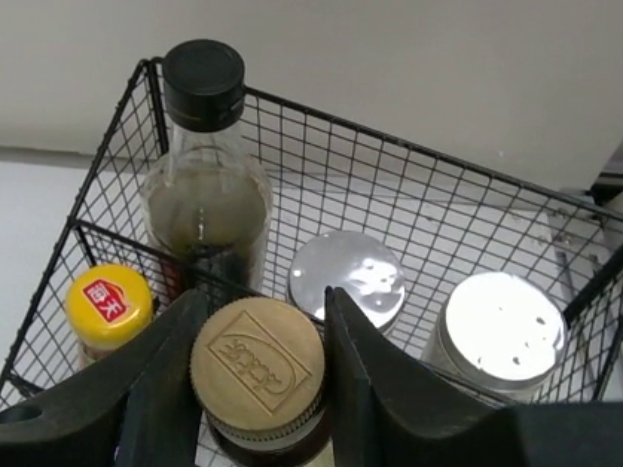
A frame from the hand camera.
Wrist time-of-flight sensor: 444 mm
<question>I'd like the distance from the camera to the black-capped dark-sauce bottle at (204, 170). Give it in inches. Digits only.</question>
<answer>9.9</answer>
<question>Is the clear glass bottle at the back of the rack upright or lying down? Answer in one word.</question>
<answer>Upright</answer>
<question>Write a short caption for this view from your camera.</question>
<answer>A gripper reaches for a bottle in a wire rack of condiments.</answer>
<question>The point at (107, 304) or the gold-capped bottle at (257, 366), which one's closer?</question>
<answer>gold-capped bottle</answer>
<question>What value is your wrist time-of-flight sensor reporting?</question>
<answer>444 mm</answer>
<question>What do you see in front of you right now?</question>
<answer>I see a black wire rack holding several capped bottles and jars, with a gold-coloured cap between the dark fingers of a gripper.</answer>
